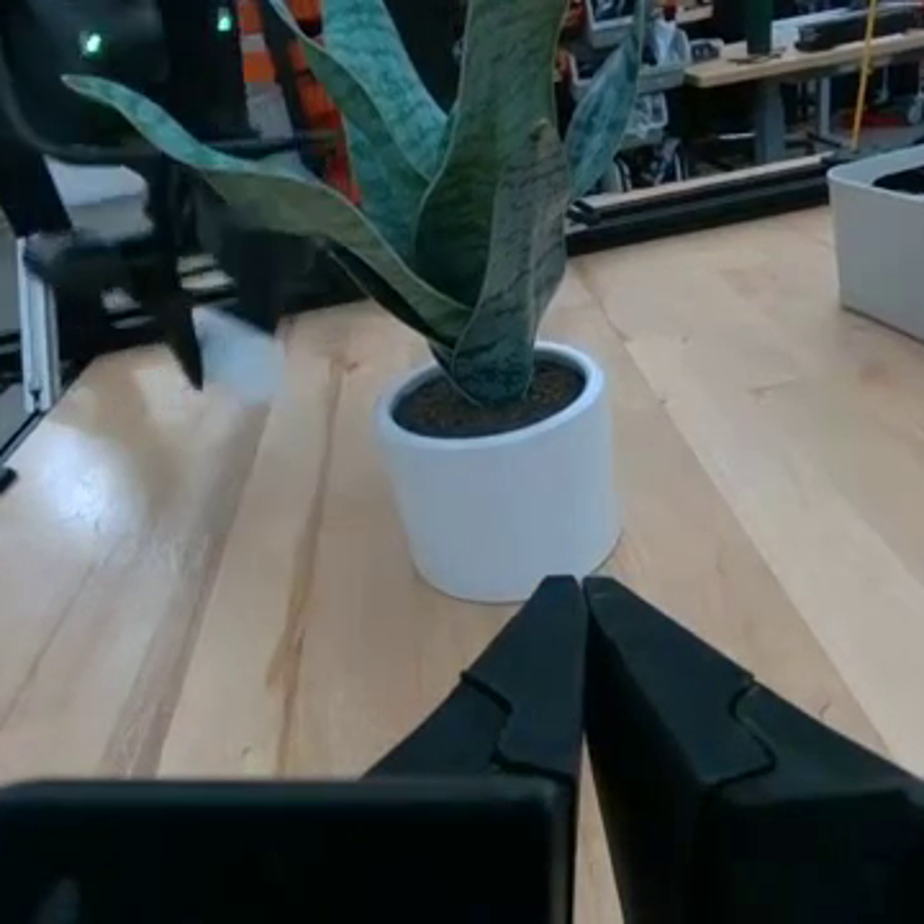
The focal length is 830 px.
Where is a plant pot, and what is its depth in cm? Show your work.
Pixel: (509, 514)
Edge pixels: (397, 497), (612, 457)
Size in pixels = sqrt((612 - 397)**2 + (497 - 457)**2) = 219 px
Physical size ~ 8.7 cm
Distance from the camera = focal length * physical size / size in pixels = 830 * 8.7 / 219 = 33.0 cm
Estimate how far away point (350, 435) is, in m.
0.50
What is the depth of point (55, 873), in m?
0.04
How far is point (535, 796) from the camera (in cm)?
3.5
